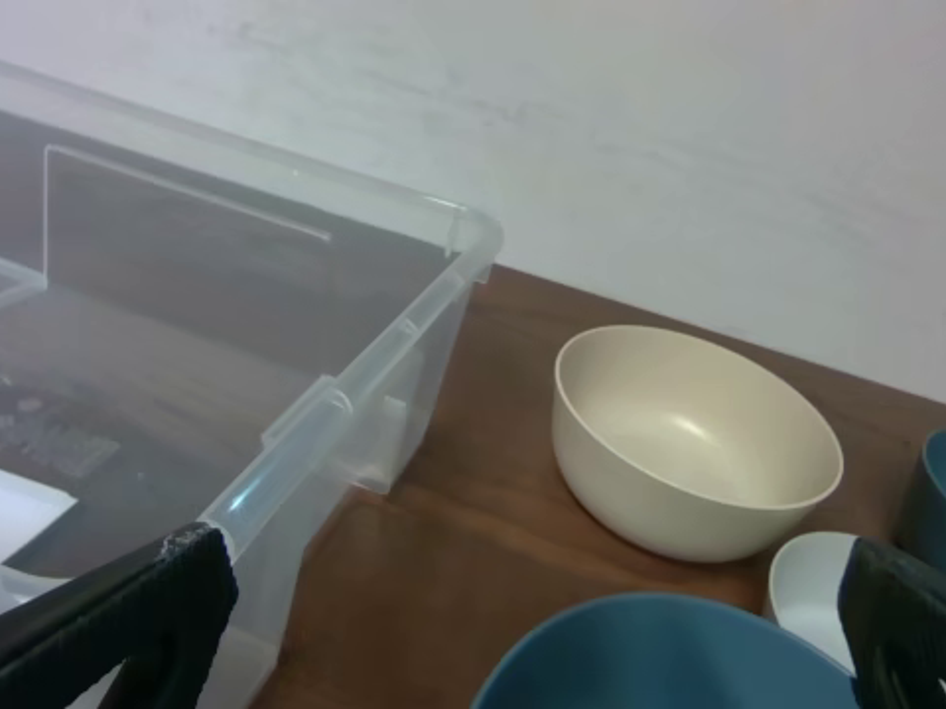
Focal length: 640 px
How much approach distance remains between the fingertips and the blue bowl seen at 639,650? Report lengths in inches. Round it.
4
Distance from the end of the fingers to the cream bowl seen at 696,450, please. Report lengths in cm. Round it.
36
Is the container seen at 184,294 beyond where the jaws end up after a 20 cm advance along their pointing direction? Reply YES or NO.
YES
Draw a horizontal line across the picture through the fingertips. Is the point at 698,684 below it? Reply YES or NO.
YES
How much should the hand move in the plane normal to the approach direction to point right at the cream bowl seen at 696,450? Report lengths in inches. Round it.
4 right, 7 down
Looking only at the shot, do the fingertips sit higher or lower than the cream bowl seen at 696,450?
lower
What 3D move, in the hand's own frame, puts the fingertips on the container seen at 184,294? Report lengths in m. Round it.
0.22 left, 0.06 down, 0.31 forward
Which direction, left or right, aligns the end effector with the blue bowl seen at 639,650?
right
